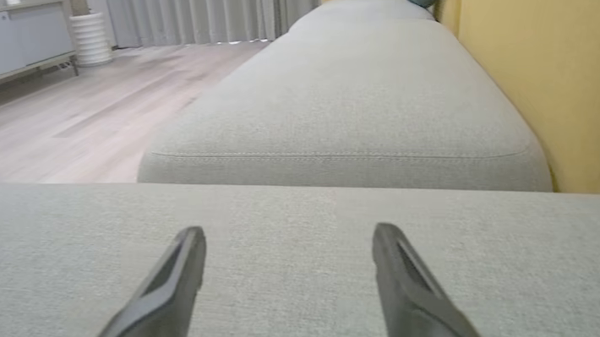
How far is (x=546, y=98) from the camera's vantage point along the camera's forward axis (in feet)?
1.889

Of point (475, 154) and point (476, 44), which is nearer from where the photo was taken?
point (475, 154)

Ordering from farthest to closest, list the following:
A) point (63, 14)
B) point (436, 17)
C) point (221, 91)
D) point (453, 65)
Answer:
point (63, 14)
point (436, 17)
point (453, 65)
point (221, 91)

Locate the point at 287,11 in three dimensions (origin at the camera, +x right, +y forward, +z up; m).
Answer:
(-0.107, 3.575, 1.299)

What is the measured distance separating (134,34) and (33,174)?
2850 mm

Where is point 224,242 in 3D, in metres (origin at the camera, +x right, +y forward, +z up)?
(-0.051, 0.277, -0.050)

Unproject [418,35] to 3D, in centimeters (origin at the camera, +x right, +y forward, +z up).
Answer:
(30.3, 111.2, 34.1)

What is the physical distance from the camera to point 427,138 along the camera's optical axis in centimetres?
51.9

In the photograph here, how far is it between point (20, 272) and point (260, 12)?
3612 millimetres

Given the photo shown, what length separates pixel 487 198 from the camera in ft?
1.084

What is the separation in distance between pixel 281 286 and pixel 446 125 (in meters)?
0.384

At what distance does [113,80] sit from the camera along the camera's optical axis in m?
2.683

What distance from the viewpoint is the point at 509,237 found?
26.5 centimetres

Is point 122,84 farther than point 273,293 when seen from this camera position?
Yes

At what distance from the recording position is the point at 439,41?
104.1 cm

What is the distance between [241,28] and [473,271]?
371.8 centimetres

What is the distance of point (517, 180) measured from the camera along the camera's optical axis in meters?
0.499

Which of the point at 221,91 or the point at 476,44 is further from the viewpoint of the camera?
the point at 476,44

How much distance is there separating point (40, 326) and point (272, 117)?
42.3 centimetres

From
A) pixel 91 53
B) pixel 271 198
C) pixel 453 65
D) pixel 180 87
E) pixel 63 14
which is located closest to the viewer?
pixel 271 198

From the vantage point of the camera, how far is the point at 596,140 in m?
0.459

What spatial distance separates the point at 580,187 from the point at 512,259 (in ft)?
1.054

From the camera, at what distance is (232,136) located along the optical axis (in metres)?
0.568
